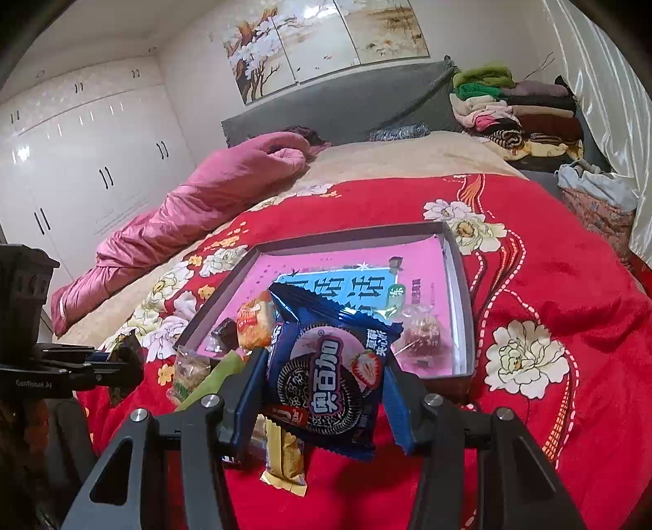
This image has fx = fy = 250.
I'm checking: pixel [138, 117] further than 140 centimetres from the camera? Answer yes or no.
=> yes
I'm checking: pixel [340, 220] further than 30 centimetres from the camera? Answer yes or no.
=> yes
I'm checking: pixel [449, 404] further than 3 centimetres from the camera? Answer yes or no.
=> yes
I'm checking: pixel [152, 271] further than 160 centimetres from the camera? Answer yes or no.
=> no
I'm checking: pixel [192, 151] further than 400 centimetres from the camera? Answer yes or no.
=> no
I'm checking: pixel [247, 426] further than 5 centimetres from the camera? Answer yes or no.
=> yes
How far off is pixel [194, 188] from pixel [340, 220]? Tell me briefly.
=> Around 56.4 centimetres, point to point.
